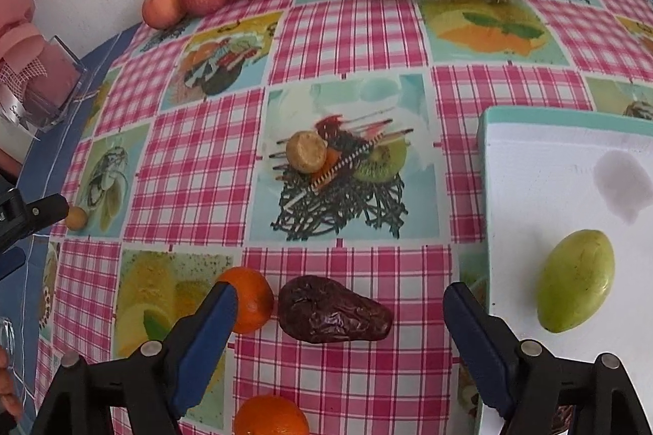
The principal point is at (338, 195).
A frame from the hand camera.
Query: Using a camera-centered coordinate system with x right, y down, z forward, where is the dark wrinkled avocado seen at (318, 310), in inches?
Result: (-0.3, 1.9, 5.3)
